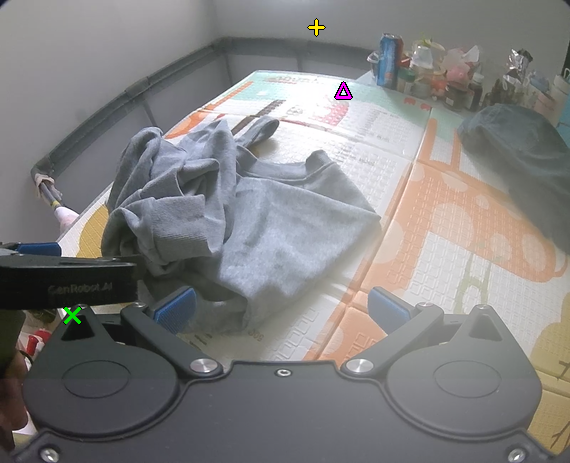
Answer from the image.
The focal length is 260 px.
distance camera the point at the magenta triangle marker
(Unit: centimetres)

63.7 cm

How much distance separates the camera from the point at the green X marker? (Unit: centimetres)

6.9 cm

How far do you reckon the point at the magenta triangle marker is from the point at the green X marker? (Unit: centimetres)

73.2 cm

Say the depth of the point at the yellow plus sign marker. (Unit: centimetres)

120.0 cm

